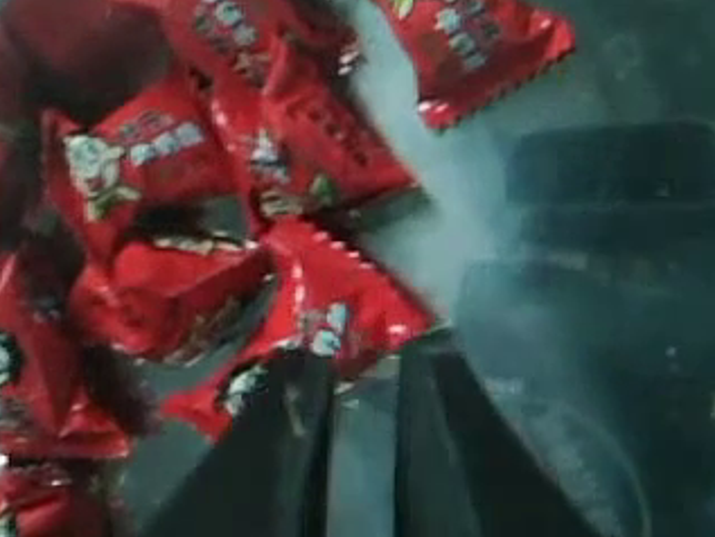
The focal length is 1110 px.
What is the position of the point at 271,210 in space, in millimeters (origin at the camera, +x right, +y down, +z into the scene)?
(-14, -9, 180)

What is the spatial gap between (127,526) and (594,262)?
0.097 metres

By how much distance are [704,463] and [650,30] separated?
70 mm

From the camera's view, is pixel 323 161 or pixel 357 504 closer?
pixel 323 161

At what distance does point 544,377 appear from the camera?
187 mm

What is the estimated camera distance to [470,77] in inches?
7.00

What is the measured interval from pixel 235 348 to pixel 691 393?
7.7cm

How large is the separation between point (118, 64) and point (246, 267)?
0.135ft

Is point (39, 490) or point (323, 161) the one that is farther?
point (39, 490)

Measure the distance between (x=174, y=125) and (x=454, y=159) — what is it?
0.156 feet

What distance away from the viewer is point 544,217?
185 mm

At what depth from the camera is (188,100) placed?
0.187 m

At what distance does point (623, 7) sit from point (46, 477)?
0.126 metres

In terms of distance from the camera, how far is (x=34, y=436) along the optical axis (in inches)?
7.71

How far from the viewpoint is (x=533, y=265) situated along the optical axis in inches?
7.32

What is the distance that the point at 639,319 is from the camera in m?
0.182

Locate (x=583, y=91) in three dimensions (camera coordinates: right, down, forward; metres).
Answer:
(0.037, -0.029, 0.181)

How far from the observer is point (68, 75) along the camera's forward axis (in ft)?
0.624

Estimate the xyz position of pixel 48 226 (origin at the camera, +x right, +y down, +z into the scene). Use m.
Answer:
(-0.052, -0.007, 0.190)

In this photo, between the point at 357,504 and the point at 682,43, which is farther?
the point at 357,504

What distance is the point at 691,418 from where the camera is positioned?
0.595ft
